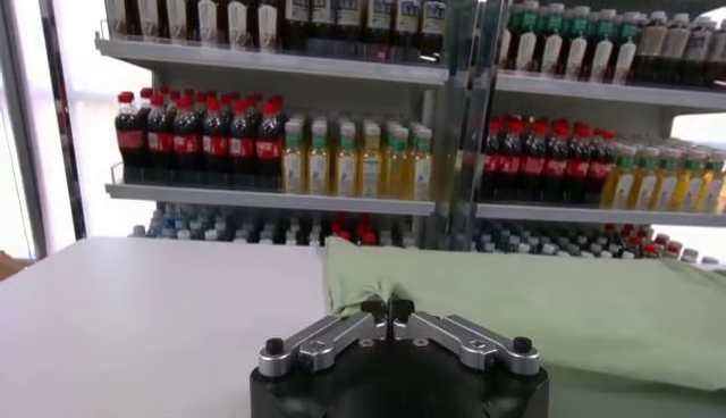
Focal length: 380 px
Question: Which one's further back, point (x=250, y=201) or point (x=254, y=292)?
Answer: point (x=250, y=201)

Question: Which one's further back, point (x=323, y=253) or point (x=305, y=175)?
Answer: point (x=305, y=175)

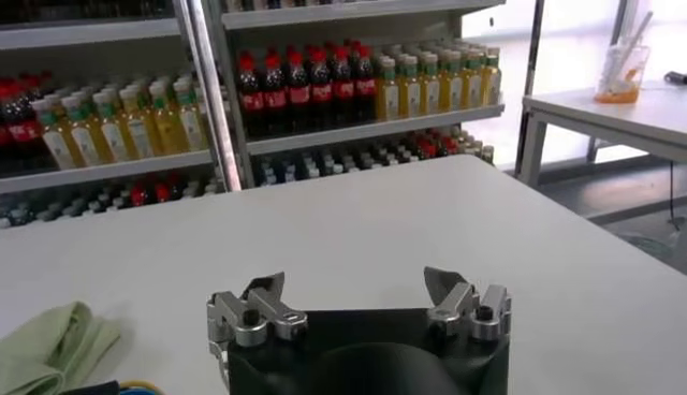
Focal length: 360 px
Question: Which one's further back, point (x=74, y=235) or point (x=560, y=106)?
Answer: point (x=560, y=106)

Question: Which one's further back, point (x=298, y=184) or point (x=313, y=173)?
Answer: point (x=313, y=173)

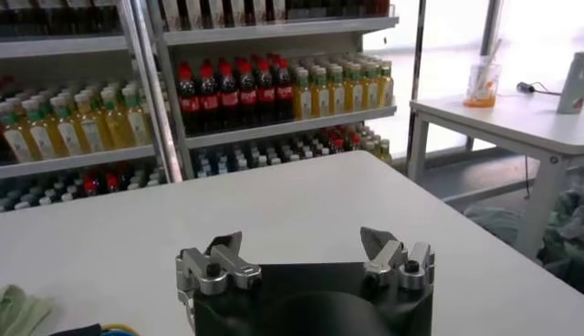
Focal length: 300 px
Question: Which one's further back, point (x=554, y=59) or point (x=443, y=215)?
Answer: point (x=554, y=59)

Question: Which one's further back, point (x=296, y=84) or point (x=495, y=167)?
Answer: point (x=495, y=167)

